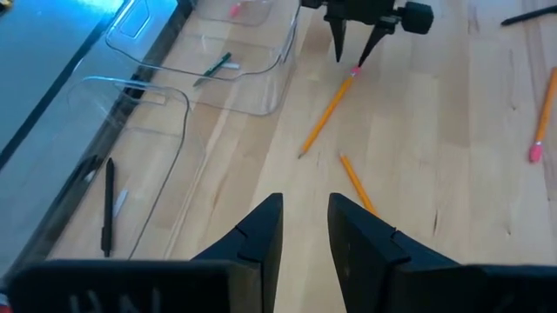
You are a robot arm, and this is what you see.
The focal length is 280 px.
How much farther forward along the approach axis is the black pen at (109, 188) than the fingertips? (in centimeters) Just the number. Answer: 26.3
In a straight line, how far is the orange pencil at (536, 150) from the fingertips? (in centimeters) Just the number. Answer: 44.4
My fingers vs the black pen at (109, 188): how far apart, left to right? (in centimeters) Answer: left by 25.5
